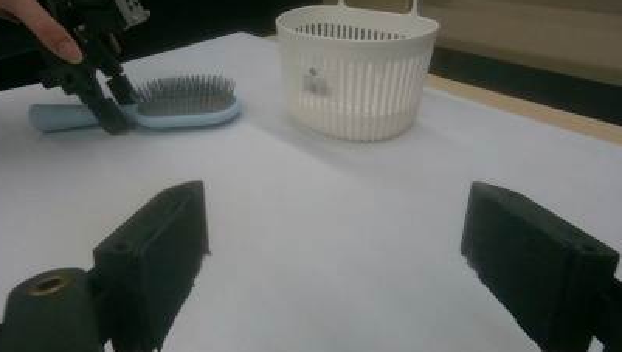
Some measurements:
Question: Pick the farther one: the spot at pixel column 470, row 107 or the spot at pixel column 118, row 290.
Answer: spot at pixel column 470, row 107

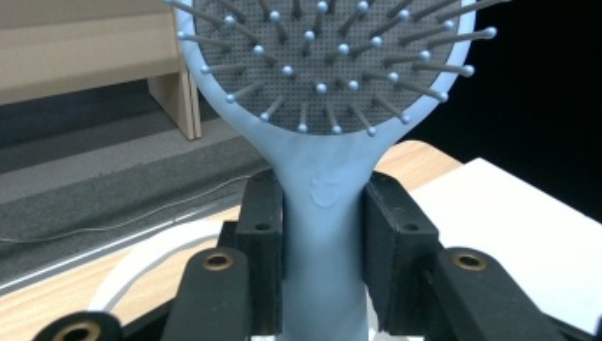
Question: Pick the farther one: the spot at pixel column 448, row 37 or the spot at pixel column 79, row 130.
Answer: spot at pixel column 79, row 130

